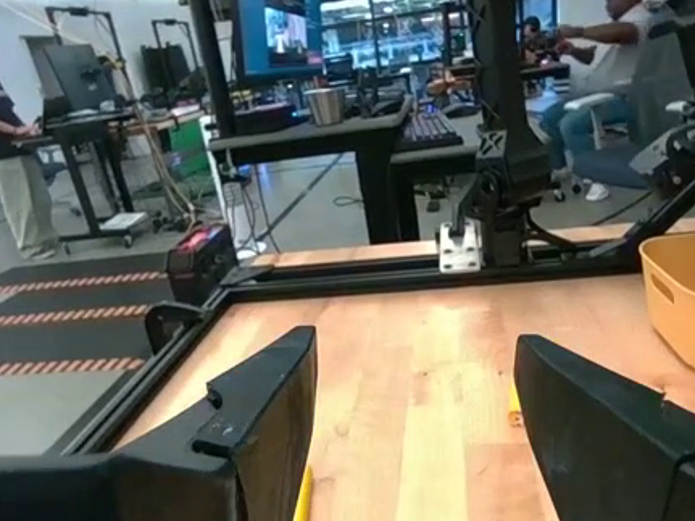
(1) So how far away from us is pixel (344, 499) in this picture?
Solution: I'd estimate 0.359 metres.
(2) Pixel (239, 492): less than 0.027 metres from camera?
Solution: No
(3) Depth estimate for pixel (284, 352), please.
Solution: The depth is 0.093 metres.
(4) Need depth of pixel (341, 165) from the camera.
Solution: That's 5.144 metres.
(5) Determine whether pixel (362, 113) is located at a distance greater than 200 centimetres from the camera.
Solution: No
